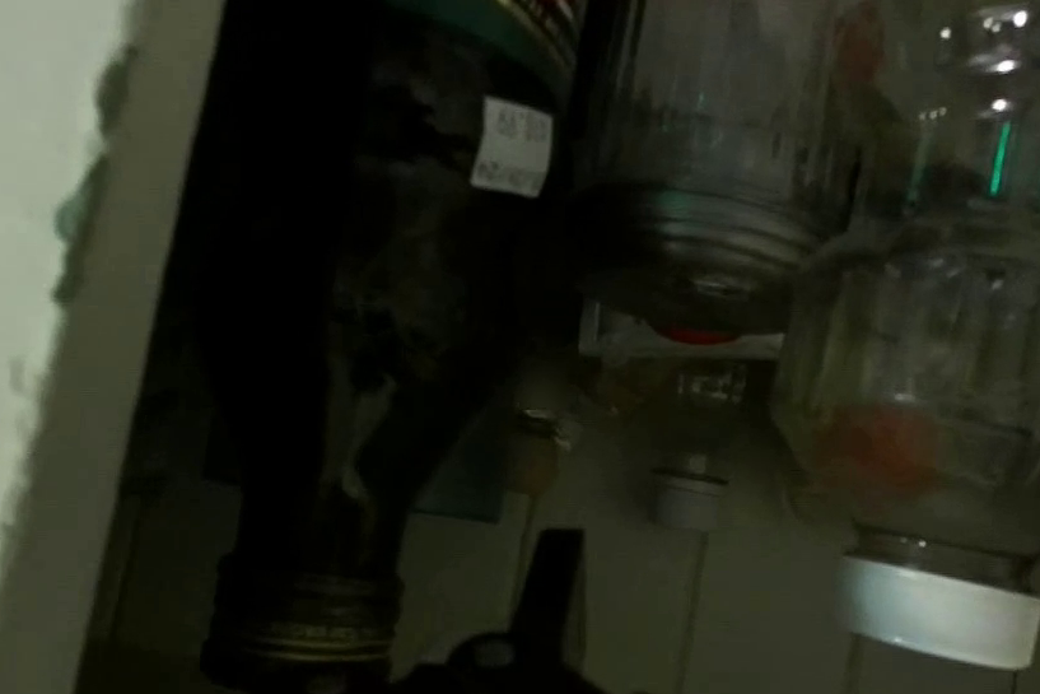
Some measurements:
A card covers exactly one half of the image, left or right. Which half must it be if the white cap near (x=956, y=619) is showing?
Left
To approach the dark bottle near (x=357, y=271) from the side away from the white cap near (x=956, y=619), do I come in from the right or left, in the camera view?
Left
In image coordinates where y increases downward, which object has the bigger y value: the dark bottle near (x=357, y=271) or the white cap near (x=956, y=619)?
The white cap
